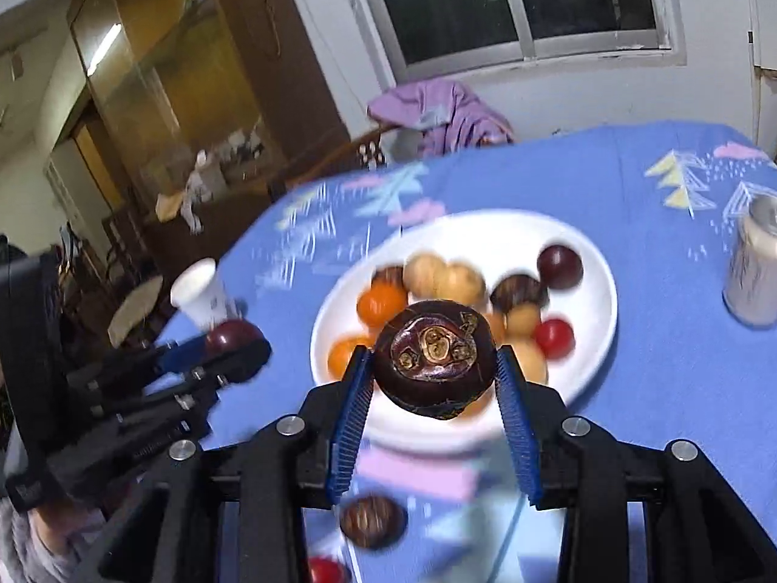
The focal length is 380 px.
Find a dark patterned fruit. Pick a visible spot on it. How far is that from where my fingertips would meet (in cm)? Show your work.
Where the fingertips would meet: pixel (438, 364), depth ~ 12.9 cm
Dark patterned fruit: pixel (434, 361), depth ~ 11.6 cm
Ahead = object depth - fingertip depth = 11.6 - 12.9 = -1.3 cm
Right of the fingertips ~ -0.1 cm
Down from the fingertips ~ -0.5 cm
Distance = sqrt(ahead**2 + right**2 + down**2) = sqrt((-1.3)**2 + (-0.1)**2 + (-0.5)**2) = 1.4 cm
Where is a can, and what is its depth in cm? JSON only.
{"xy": [751, 276], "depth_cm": 19.9}
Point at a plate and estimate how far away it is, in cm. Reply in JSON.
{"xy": [501, 243], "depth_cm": 37.0}
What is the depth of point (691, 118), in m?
1.065
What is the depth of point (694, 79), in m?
0.974
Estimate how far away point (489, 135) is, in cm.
87.7
